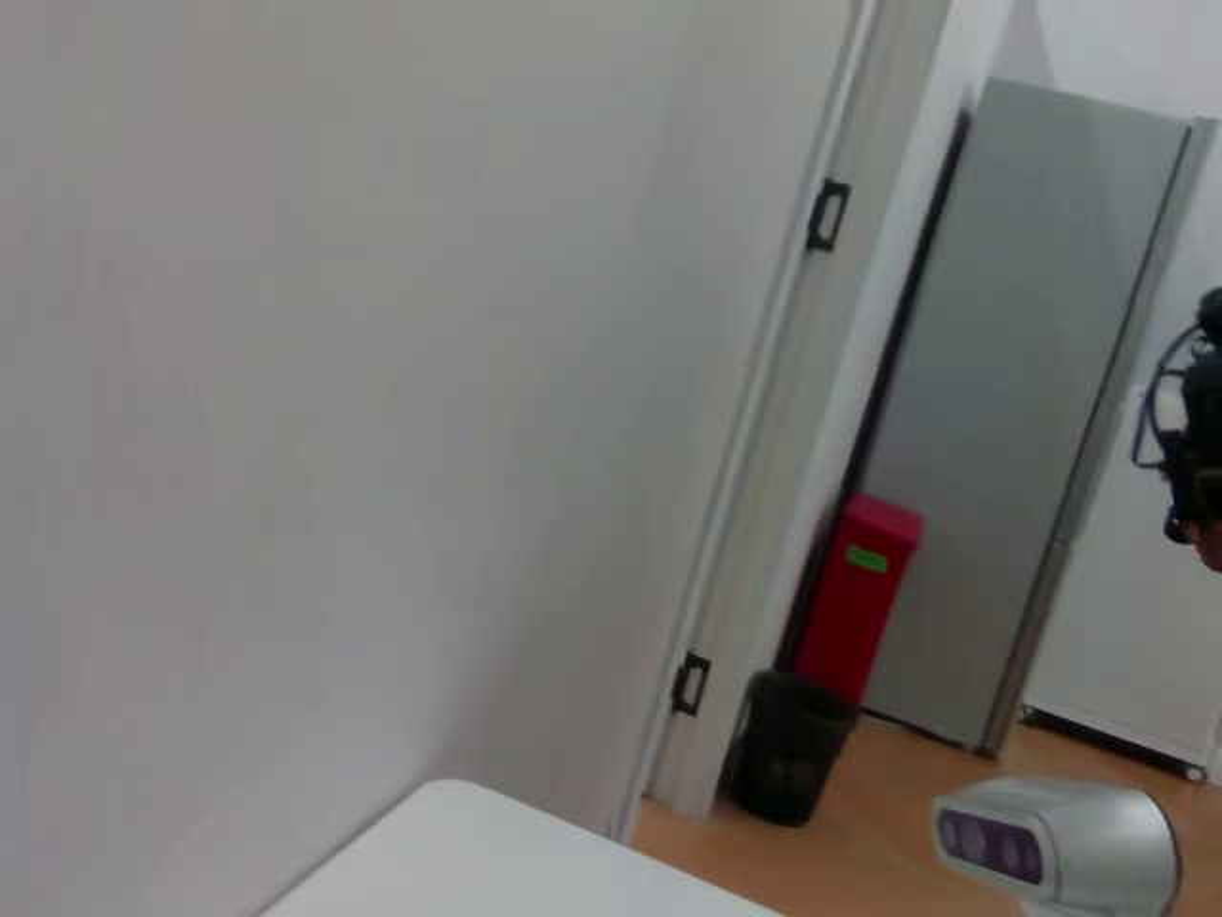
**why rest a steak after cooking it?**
Resting lets the juices settle so less runs out when you cut it.

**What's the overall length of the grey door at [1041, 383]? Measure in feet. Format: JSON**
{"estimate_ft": 5.3}

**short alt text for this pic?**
Tilted view of a room corner with a pale wall and bins

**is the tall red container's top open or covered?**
It's covered by a red lid.

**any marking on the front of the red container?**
A small green label

